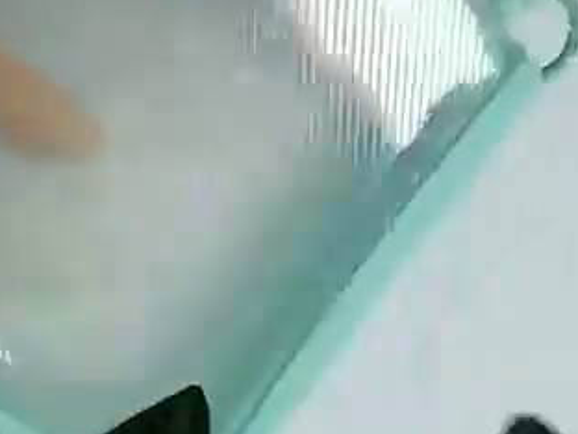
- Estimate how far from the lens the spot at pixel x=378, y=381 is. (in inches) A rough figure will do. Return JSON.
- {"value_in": 8}
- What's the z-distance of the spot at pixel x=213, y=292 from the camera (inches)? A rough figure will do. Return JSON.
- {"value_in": 8}
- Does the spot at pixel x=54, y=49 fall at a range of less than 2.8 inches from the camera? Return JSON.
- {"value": false}
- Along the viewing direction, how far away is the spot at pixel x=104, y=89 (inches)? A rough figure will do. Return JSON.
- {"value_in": 7}
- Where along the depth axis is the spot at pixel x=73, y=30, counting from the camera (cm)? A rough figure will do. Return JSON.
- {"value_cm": 16}
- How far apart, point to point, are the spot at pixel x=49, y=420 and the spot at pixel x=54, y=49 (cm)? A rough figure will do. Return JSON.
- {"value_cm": 8}
